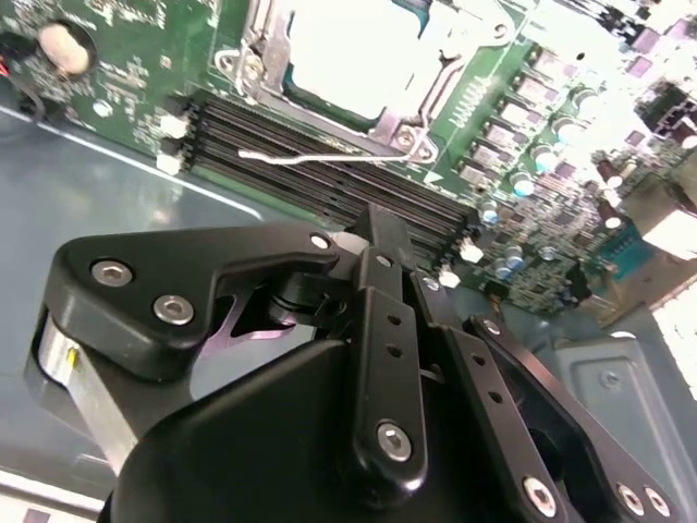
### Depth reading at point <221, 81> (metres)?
About 0.188 m from the camera.

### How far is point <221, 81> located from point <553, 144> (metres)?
Looks like 0.147 m.

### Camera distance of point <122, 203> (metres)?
Around 0.195 m.

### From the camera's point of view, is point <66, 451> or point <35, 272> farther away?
Point <35, 272> is farther.

